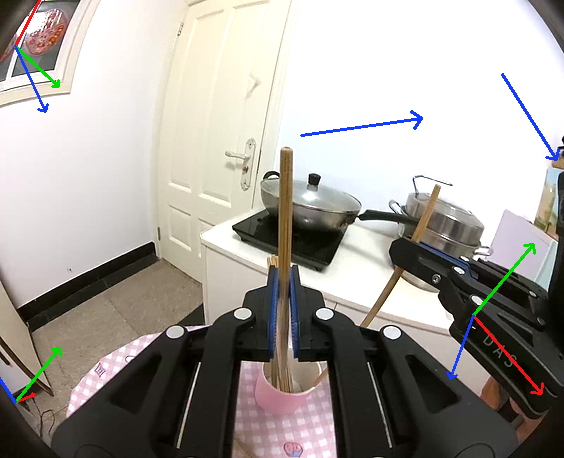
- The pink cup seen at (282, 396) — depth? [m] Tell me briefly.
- 0.199m, roughly.
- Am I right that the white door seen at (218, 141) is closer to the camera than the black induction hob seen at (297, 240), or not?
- No.
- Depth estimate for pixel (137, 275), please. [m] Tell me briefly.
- Estimated at 1.319m.
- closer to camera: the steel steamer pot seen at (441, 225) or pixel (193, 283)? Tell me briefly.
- The steel steamer pot seen at (441, 225) sits closer.
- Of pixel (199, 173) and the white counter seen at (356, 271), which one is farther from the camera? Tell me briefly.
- It's pixel (199, 173).
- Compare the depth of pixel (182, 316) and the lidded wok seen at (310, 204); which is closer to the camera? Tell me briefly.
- The lidded wok seen at (310, 204) is in front.
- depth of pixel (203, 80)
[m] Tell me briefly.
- 1.001m or so.
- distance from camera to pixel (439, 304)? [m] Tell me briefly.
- 0.445m from the camera.
